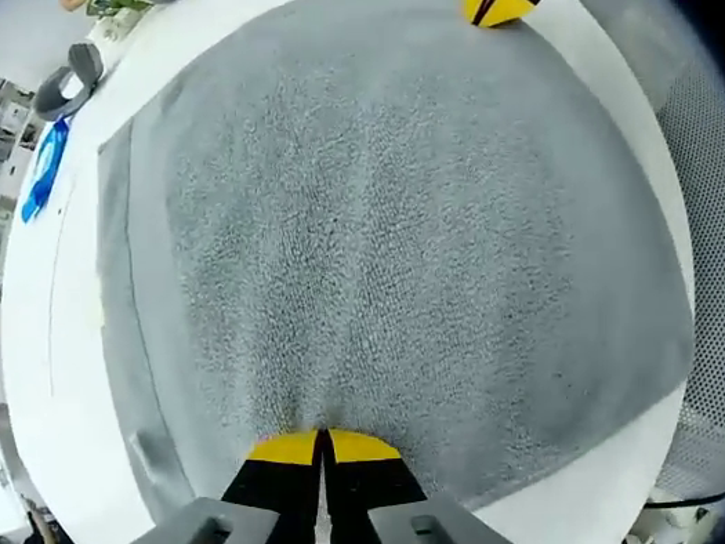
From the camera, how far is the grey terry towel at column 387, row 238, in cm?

11.9 cm

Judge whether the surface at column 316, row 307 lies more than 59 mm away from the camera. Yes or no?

yes

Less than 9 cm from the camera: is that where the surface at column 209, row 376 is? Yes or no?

no

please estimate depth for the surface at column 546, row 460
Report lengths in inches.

3.5 in

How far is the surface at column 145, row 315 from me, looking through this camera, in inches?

5.7 in

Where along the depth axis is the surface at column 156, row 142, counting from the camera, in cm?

16.9 cm

